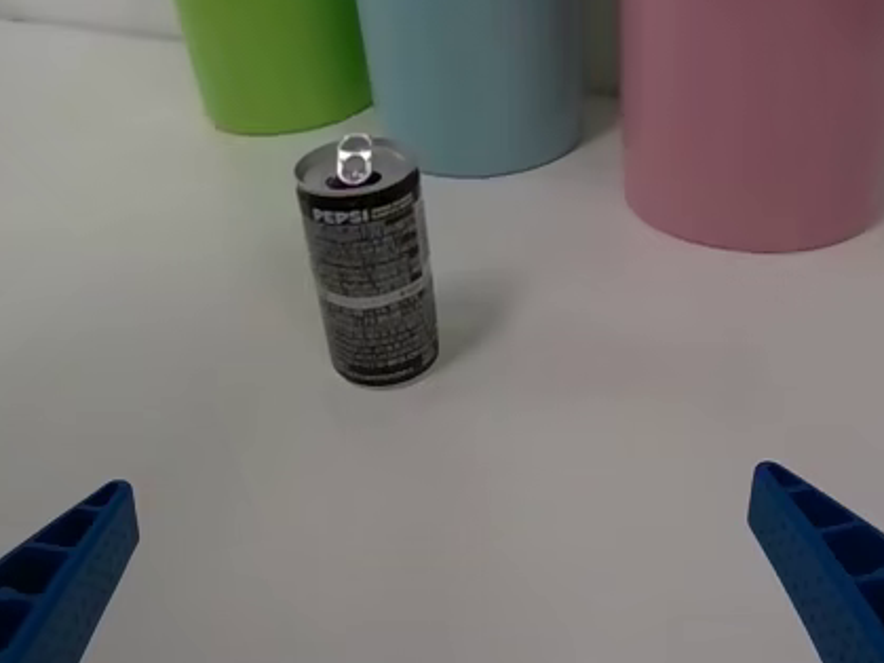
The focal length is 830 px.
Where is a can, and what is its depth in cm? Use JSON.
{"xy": [363, 220], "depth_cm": 33.2}
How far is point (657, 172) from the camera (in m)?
0.459
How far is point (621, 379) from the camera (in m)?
0.371
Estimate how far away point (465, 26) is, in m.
0.500
